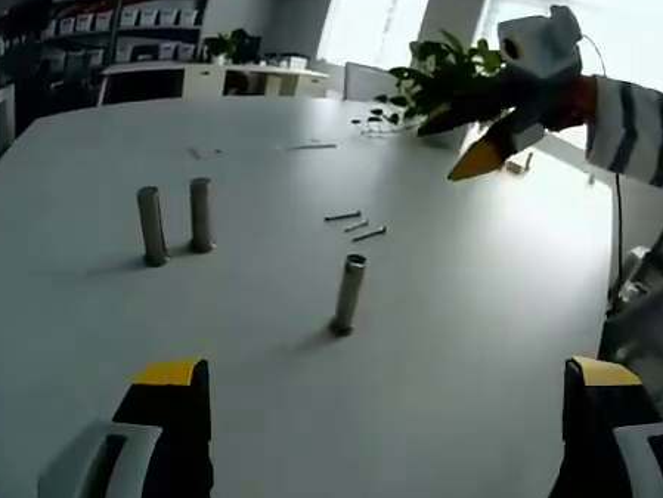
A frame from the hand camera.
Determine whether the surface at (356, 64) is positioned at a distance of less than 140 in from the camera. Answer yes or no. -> Yes.
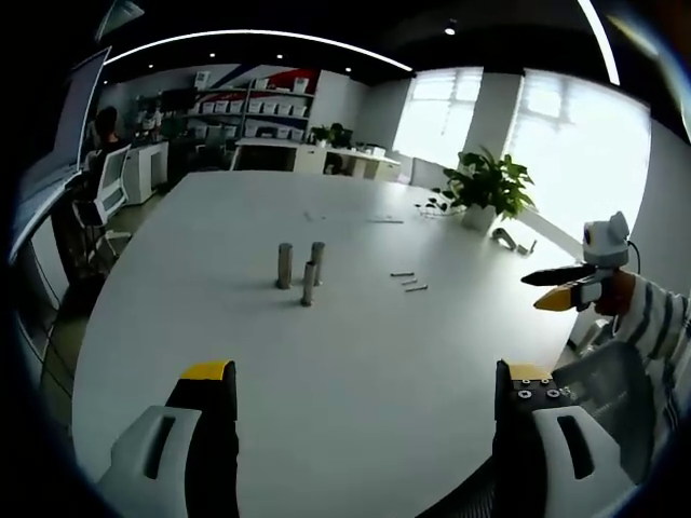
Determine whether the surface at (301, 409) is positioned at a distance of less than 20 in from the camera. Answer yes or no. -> Yes.
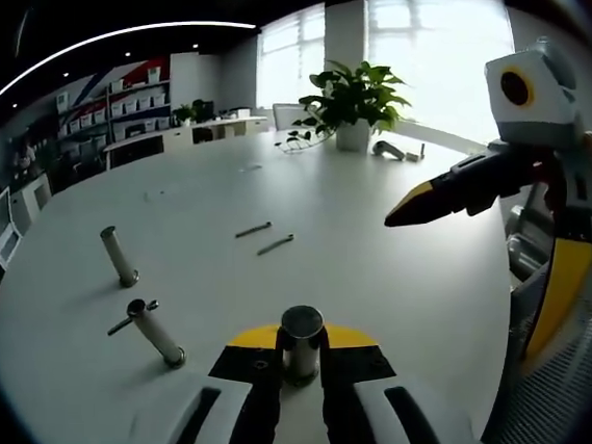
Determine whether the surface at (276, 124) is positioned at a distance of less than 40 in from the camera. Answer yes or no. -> No.
